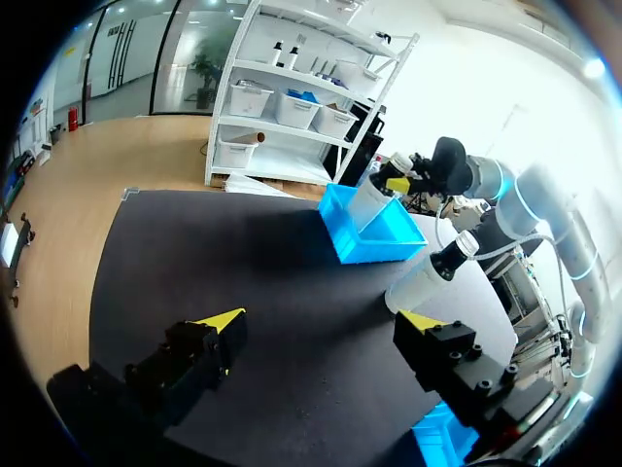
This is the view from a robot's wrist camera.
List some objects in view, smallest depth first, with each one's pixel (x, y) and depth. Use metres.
1. blue plastic bin: [393, 235]; 0.530 m
2. white plastic bin: [247, 99]; 1.078 m
3. white metal shelf: [309, 79]; 1.081 m
4. white plastic bin: [360, 80]; 1.160 m
5. white plastic bin: [291, 111]; 1.214 m
6. white metal shelf: [265, 123]; 1.218 m
7. brown cardboard tube: [257, 137]; 1.325 m
8. white plastic bin: [227, 155]; 1.326 m
9. white plastic bin: [328, 122]; 1.355 m
10. white metal shelf: [266, 161]; 1.642 m

